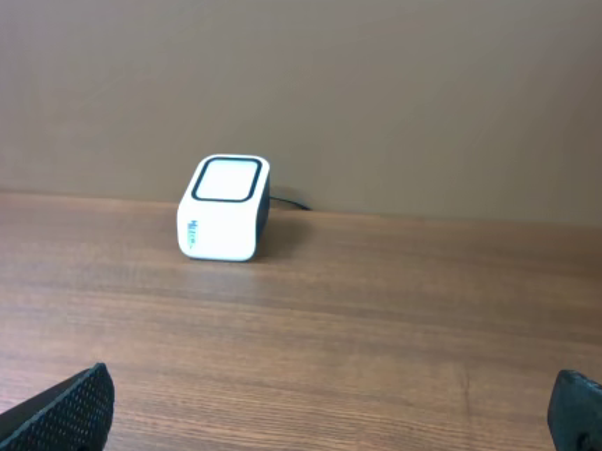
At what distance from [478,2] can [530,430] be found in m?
0.443

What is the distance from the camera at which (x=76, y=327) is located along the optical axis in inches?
16.45

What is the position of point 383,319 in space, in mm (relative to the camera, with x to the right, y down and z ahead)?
(77, 87, 417)

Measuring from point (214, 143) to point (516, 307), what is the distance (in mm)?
430

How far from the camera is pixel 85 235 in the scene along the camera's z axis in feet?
1.918

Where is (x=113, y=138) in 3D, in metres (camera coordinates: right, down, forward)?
(-0.262, -0.122, 0.653)

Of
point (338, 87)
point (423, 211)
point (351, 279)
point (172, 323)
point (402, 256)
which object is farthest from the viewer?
point (423, 211)

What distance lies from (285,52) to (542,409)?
46.7 centimetres

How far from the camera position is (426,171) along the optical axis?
0.593m

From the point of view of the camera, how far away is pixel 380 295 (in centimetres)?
45.3

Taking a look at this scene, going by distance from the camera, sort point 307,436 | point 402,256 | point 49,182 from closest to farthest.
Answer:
point 307,436 < point 402,256 < point 49,182

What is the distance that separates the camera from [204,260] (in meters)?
0.521

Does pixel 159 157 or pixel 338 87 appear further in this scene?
pixel 159 157

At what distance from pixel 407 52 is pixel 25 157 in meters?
0.565

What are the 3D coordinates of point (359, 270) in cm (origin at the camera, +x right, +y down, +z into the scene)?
(6.5, 4.9, 49.6)

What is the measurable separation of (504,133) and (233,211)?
348 mm

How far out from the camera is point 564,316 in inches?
16.30

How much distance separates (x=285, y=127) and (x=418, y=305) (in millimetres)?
298

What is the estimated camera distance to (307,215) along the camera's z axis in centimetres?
62.9

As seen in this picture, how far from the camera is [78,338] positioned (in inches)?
15.89

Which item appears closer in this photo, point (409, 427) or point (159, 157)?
point (409, 427)

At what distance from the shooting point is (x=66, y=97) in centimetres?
63.8

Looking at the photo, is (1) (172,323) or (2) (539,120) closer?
(1) (172,323)
